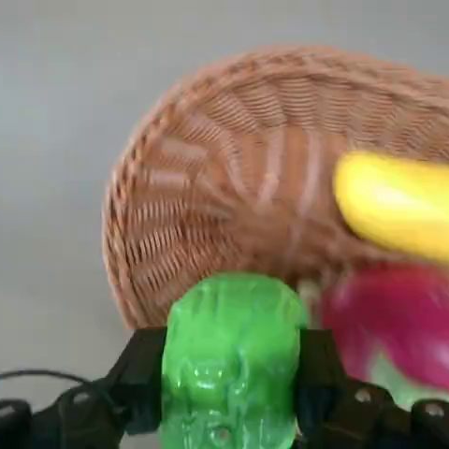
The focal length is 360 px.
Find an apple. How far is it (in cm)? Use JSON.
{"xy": [230, 327], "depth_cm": 11.7}
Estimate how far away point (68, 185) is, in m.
0.30
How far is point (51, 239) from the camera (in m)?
0.30
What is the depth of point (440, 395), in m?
0.17
